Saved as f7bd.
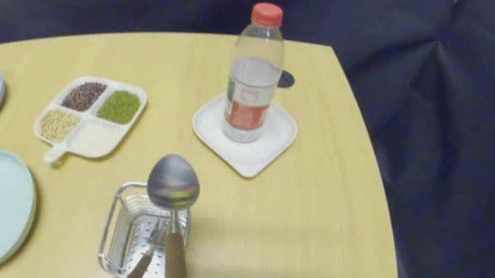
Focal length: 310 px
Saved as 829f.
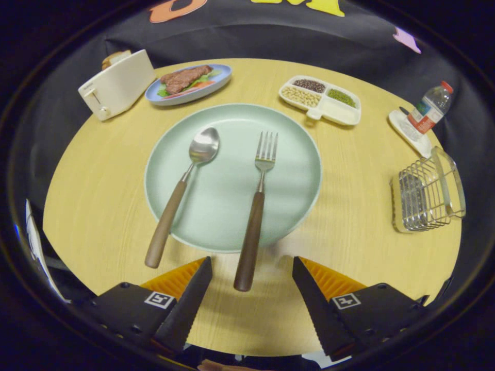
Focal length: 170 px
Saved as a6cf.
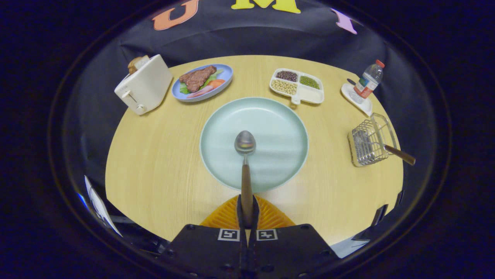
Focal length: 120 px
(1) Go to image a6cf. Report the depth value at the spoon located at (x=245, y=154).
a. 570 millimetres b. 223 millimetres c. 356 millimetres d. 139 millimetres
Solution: b
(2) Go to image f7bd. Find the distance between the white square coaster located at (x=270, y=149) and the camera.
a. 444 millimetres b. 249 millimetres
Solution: a
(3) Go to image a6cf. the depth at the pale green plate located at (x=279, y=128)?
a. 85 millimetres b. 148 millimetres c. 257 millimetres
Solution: c
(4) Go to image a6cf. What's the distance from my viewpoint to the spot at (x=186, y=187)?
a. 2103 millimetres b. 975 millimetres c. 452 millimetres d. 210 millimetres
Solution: d
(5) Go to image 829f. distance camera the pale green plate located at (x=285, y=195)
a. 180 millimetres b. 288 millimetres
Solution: a
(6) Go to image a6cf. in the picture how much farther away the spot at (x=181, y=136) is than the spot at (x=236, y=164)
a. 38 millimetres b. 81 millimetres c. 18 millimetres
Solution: a
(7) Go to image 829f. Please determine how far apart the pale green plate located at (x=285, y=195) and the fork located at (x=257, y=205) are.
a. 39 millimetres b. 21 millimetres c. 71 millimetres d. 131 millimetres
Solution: a
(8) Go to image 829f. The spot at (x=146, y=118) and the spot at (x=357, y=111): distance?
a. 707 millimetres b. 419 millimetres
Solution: b
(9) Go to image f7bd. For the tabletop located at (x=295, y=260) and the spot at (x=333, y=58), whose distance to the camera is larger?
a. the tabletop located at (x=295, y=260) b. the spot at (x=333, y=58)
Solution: b
